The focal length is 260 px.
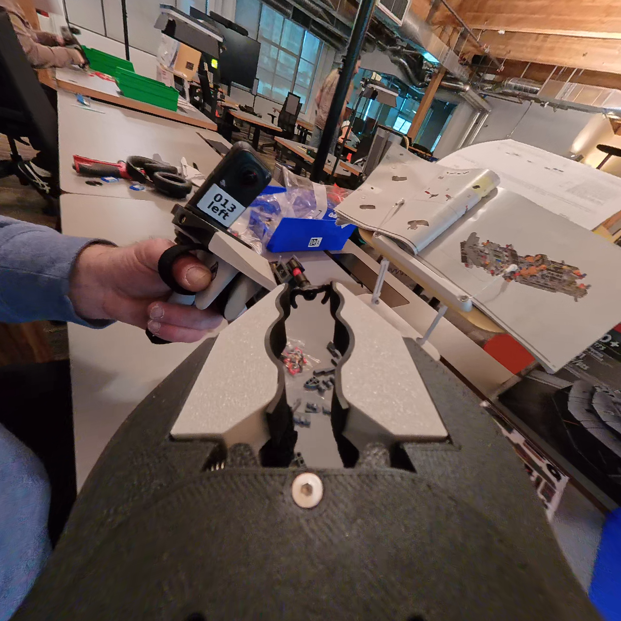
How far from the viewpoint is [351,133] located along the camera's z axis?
15.918ft

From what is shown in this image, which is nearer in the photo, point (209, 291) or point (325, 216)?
point (209, 291)

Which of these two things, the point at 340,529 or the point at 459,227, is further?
the point at 459,227

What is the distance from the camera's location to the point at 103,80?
5.221ft

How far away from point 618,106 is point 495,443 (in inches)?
299.23

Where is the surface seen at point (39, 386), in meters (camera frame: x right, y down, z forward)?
(-0.356, 0.100, 0.343)

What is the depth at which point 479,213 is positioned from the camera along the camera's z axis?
1.443 ft

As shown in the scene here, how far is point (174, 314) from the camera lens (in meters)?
0.227

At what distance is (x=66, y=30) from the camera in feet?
5.041

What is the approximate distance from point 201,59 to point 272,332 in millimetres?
6092

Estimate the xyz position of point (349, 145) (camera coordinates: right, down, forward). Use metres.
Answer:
(0.744, -3.119, 4.931)

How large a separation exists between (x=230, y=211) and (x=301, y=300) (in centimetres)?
30.0

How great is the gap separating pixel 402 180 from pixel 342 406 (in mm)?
578

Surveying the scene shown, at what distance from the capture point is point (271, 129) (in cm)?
419.0

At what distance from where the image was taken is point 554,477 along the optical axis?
1.352 feet

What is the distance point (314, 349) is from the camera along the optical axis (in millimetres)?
461

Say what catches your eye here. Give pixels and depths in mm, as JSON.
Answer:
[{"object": "open instruction booklet", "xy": [504, 262], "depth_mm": 400}, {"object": "assembly", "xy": [289, 268], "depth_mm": 164}]

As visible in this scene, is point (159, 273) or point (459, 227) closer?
point (159, 273)
